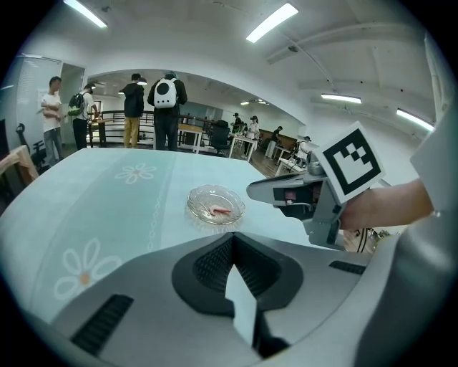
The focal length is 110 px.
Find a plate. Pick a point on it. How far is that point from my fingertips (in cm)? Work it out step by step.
Where the fingertips would meet: at (237, 231), depth: about 11.0 cm
Plate: at (204, 196), depth: about 30.9 cm
Forward = object depth - fingertip depth = 30.9 - 11.0 = 19.9 cm
Right of the fingertips: about -8.2 cm
Down from the fingertips: about -1.0 cm
Straight-line distance = sqrt(forward^2 + right^2 + down^2) = sqrt(19.9^2 + (-8.2)^2 + (-1.0)^2) = 21.5 cm
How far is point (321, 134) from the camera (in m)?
3.327
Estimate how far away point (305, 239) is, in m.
0.262
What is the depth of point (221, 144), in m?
2.825
